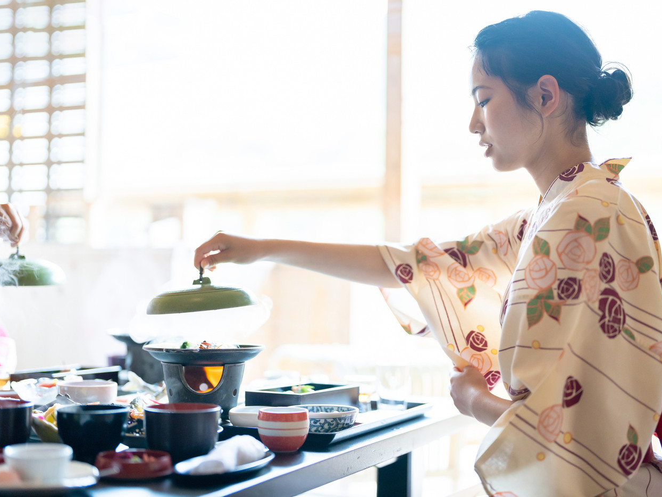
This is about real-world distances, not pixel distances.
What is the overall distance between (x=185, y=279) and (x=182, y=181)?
0.70 metres

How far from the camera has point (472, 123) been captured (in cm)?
124

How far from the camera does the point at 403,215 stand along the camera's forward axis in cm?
287

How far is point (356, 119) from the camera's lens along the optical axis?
3.50 meters

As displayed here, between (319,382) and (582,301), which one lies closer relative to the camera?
(582,301)

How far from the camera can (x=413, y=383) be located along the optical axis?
2769mm

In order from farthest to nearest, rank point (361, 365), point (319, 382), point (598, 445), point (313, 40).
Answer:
1. point (313, 40)
2. point (361, 365)
3. point (319, 382)
4. point (598, 445)

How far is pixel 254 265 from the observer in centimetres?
356

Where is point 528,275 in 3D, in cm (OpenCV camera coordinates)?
(32, 4, 100)

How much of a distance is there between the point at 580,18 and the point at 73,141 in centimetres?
284

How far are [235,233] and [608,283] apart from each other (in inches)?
28.1

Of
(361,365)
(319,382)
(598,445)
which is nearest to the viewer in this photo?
(598,445)

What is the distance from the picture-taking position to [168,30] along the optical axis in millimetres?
3835

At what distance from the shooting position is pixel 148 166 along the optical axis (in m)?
4.08

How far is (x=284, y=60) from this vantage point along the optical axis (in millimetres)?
3596

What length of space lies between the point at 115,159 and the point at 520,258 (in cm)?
348

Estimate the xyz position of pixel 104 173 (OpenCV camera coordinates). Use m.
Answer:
(-1.36, -0.45, 3.85)

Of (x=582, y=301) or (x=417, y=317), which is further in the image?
(x=417, y=317)

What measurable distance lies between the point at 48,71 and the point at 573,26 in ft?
11.3

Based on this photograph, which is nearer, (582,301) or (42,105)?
(582,301)

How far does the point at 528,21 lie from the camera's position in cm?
116

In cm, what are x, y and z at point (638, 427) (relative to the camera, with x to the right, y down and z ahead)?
(46, 27, 94)

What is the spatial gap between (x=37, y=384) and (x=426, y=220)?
7.76 feet
